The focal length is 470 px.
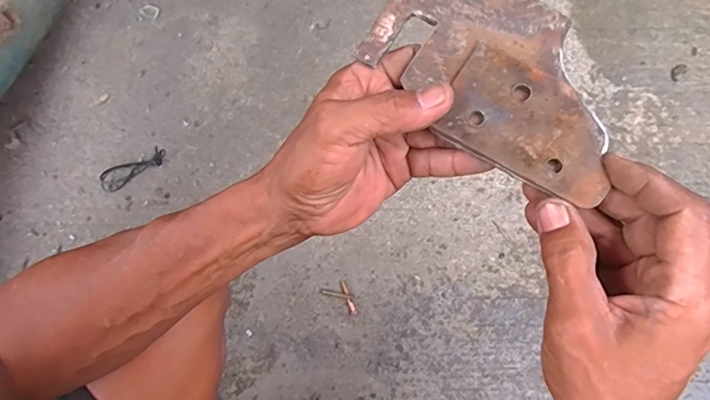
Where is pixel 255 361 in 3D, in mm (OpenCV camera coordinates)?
(-145, 236, 685)

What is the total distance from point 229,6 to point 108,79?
0.26 meters

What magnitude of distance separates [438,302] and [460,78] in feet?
1.62

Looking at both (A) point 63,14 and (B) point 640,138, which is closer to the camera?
(B) point 640,138

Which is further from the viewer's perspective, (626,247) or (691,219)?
(626,247)

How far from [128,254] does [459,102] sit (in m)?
0.22

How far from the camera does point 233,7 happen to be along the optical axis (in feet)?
2.85

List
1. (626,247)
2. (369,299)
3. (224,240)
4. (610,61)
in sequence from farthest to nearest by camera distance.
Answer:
(610,61)
(369,299)
(224,240)
(626,247)

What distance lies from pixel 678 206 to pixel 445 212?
1.730 ft

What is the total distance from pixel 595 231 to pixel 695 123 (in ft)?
2.27

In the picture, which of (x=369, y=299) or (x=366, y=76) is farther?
(x=369, y=299)

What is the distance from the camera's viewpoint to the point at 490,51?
10.11 inches

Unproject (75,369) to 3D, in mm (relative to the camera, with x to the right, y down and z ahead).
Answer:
(-182, 111, 304)

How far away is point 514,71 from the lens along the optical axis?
25.4cm

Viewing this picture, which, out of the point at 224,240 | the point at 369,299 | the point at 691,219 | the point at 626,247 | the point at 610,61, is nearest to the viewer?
the point at 691,219

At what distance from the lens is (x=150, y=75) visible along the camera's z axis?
0.83 metres

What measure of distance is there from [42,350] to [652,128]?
863 mm

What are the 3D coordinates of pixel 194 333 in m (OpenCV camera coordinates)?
(-0.127, 0.106, 0.370)

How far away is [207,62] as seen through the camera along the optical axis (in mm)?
839

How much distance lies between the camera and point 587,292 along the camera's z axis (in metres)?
0.22

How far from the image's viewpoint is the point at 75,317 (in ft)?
0.97

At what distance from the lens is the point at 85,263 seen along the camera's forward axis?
0.988 feet

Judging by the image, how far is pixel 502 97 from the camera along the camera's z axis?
0.829 ft
